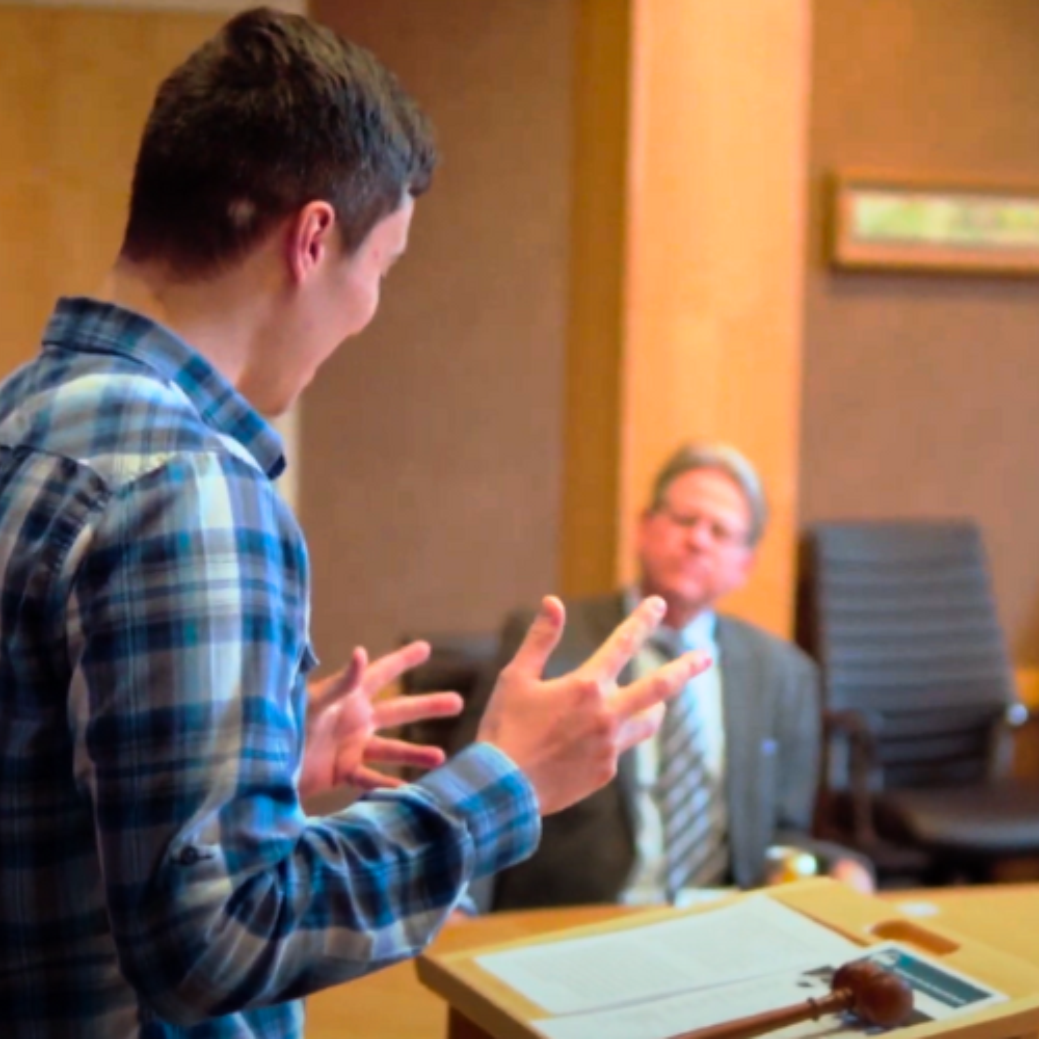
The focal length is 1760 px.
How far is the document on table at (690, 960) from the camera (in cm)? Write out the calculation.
Edges: (476, 960), (856, 948)
Actual span ≈ 33.5 cm
Span in pixels = √((856 − 476)² + (960 − 948)²) = 380 px
Depth = focal length × actual span / span in pixels = 1760 × 33.5 / 380 = 155.2 cm
